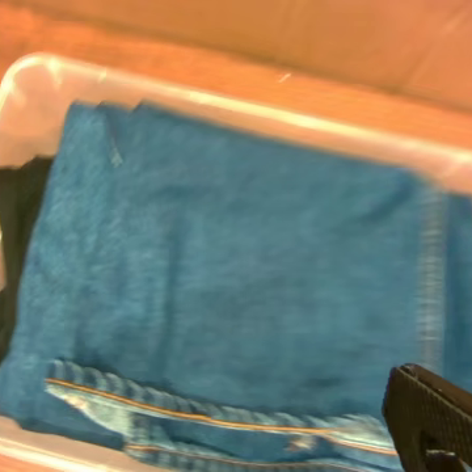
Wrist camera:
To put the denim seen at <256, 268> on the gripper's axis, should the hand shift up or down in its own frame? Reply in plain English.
In the tool frame, pointing straight at the denim seen at <256, 268> requires the gripper to move down.
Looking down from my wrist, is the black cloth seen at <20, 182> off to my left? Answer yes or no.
yes
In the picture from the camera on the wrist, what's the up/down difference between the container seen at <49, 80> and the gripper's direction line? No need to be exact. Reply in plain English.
In the gripper's frame, the container seen at <49, 80> sits relative to its pointing line, up or down, at 4 centimetres up.
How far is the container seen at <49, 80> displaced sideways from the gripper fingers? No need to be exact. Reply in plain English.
Measured left/right from the fingertips, the container seen at <49, 80> sits 11 centimetres left.
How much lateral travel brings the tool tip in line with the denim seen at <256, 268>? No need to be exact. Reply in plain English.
Laterally, the denim seen at <256, 268> lies away from the gripper tips by 5 centimetres right.
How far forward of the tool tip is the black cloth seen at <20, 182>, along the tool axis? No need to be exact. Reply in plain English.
Depth-wise, along the approach, the black cloth seen at <20, 182> lies in front of the fingers by 23 centimetres.
